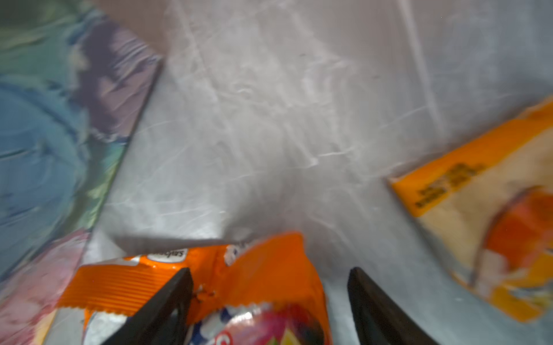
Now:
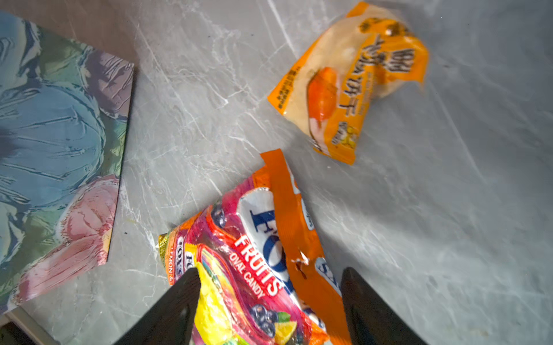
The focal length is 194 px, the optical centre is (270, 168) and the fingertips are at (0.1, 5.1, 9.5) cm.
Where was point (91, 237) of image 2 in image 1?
[15, 336]
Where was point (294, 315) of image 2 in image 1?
out of view
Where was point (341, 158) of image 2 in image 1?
[505, 309]
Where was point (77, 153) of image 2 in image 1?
[21, 216]
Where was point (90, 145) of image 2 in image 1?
[52, 195]
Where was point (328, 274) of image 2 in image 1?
out of view
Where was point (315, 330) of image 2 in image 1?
out of view
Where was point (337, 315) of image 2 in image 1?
out of view
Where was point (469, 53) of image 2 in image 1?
out of view
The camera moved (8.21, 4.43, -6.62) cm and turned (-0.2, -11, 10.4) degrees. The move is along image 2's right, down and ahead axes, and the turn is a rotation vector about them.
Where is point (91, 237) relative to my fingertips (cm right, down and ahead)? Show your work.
In image 1: (15, 336)
Lens distortion: small
Corrected for the turn = (15, 336) rotated by (0.2, 11, -10.4) degrees = (123, 338)
Shift in y = 338 - 237 = 101 px
Pixels from centre = 338 - 168 = 170 px
Depth = (focal length × move down - pixels from centre × move ahead) / shift = (194 × 4.43 - 170 × (-6.62)) / 101 = (859.42 - (-1125.4)) / 101 = 1984.82 / 101 = 19.7 cm
Right of the camera ≈ -18.2 cm
Down from the camera ≈ 6.6 cm
From the fingertips = (right, down, depth) - fingertips = (-18.2, 6.6, 19.7) - (0.1, 5.1, 9.5) = (-18.3, 1.5, 10.2) cm
If I closed now, would that point be between the fingertips? no
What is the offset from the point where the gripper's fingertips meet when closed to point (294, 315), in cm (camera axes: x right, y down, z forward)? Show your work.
In image 1: out of view, so can't triangulate
Estimated depth ≈ 12.2 cm
Right of the camera ≈ 1.5 cm
Down from the camera ≈ 8.6 cm
From the fingertips = (right, down, depth) - fingertips = (1.5, 8.6, 12.2) - (0.1, 5.1, 9.5) = (1.4, 3.5, 2.7) cm
If I closed now, would that point be between the fingertips? no
